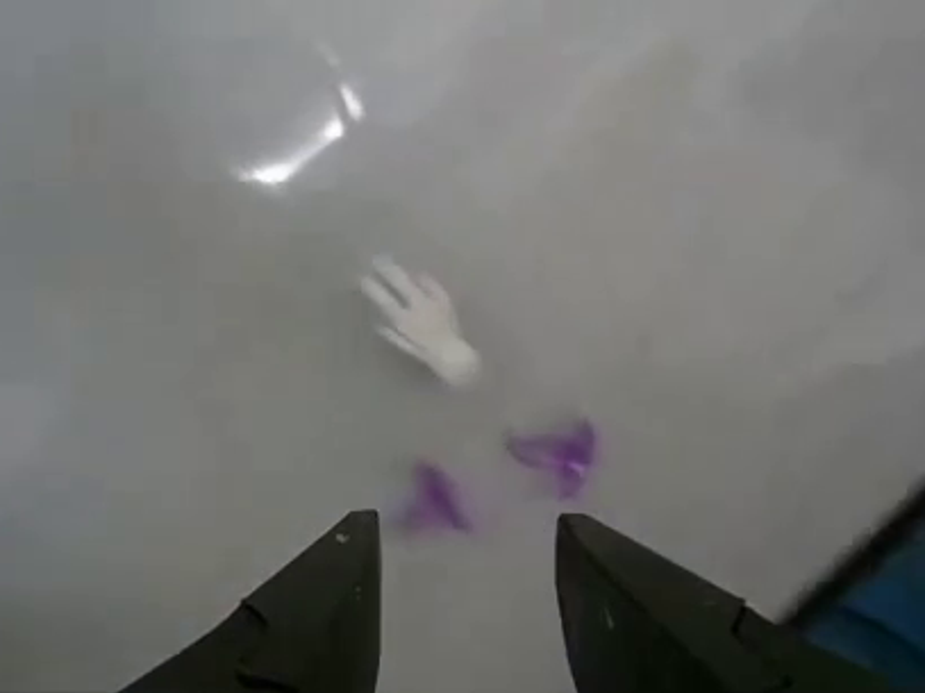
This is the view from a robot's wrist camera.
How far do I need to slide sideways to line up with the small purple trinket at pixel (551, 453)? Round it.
3 cm to the right
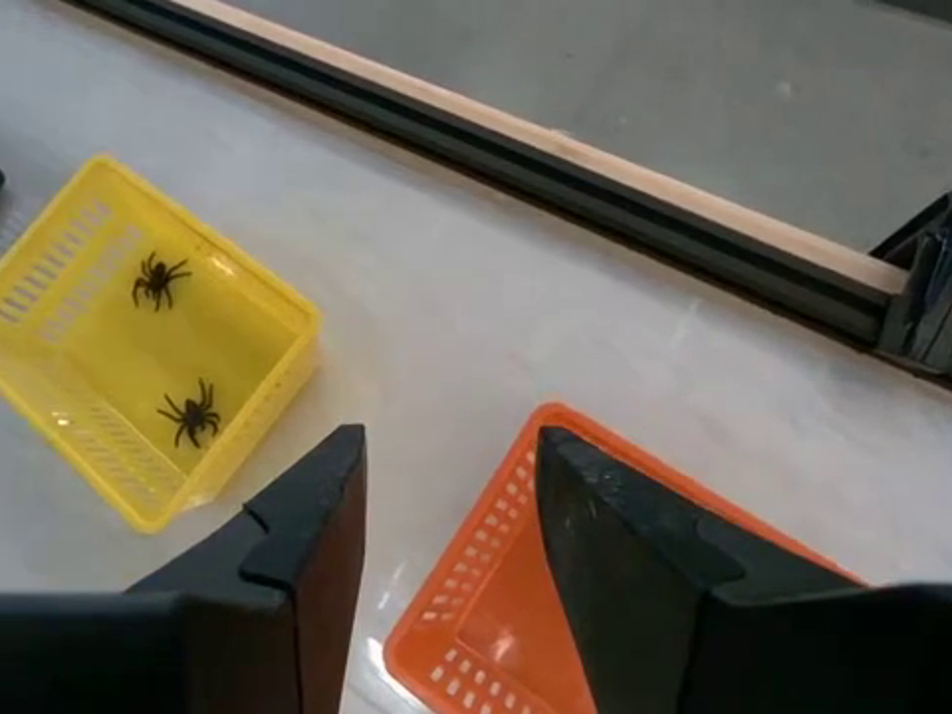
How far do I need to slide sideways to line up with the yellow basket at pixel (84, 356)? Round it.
18 cm to the left
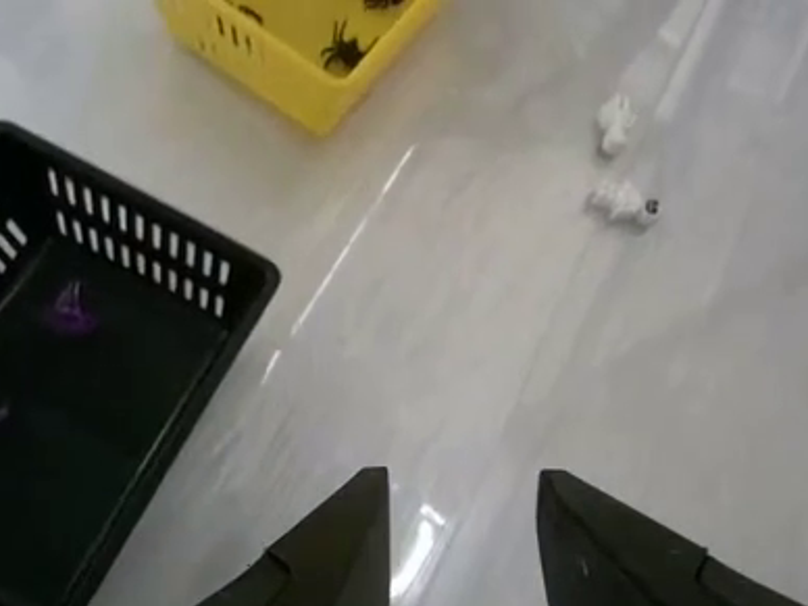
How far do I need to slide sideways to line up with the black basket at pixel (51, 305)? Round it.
15 cm to the left
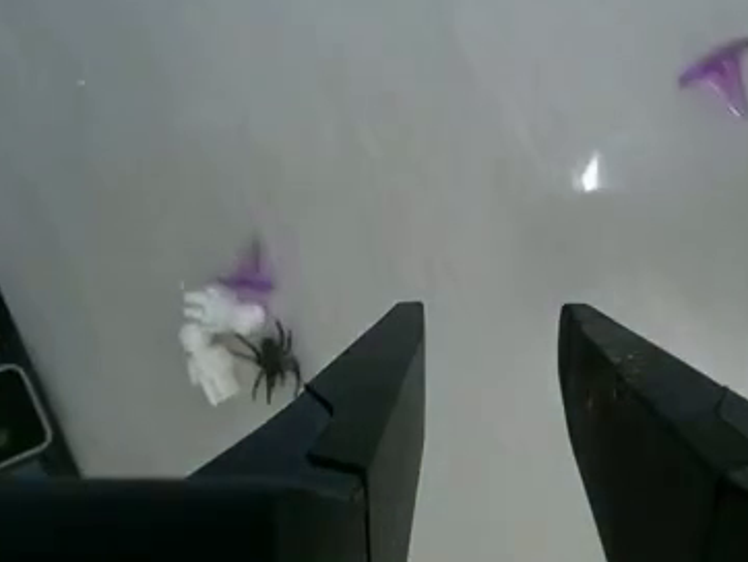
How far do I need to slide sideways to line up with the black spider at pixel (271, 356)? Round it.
8 cm to the left
